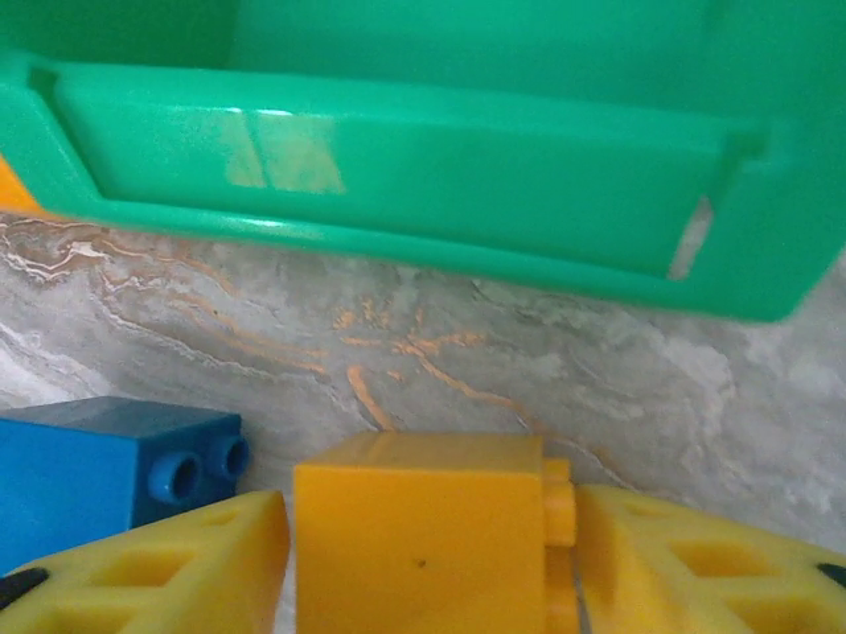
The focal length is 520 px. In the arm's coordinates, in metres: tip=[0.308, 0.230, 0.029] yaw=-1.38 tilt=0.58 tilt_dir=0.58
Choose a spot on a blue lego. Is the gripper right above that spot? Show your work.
Blue lego: pixel (95, 468)
Where the gripper would land: (430, 512)
Offset right in the picture ≈ -0.055 m
Offset up in the picture ≈ 0.011 m
Picture right, in the arm's axes = (cos(yaw), sin(yaw)) = (cos(-1.38), sin(-1.38)) = (0.190, -0.982)
Picture up, in the arm's axes = (-sin(yaw), cos(yaw)) = (0.982, 0.190)
Move = offset right · picture right + offset up · picture up = -0.055 · (0.190, -0.982) + 0.011 · (0.982, 0.190) = (0.000, 0.056) m
New position = tip + move = (0.308, 0.230) + (0.000, 0.056) = (0.308, 0.286) m
Length of the move = √(0.000² + 0.056²) = 0.056 m
Lined up (within 0.02 m)? 0.056 ≥ 0.02, so no
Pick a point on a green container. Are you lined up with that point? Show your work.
Green container: pixel (526, 141)
Where the gripper would land: (430, 512)
Offset right in the picture ≈ 0.021 m
Offset up in the picture ≈ 0.053 m
Picture right, in the arm's axes = (cos(yaw), sin(yaw)) = (cos(-1.38), sin(-1.38)) = (0.190, -0.982)
Picture up, in the arm's axes = (-sin(yaw), cos(yaw)) = (0.982, 0.190)
Move = offset right · picture right + offset up · picture up = 0.021 · (0.190, -0.982) + 0.053 · (0.982, 0.190) = (0.056, -0.011) m
New position = tip + move = (0.308, 0.230) + (0.056, -0.011) = (0.364, 0.219) m
Length of the move = √(0.056² + (-0.011)²) = 0.057 m
Lined up (within 0.02 m)? 0.057 ≥ 0.02, so no
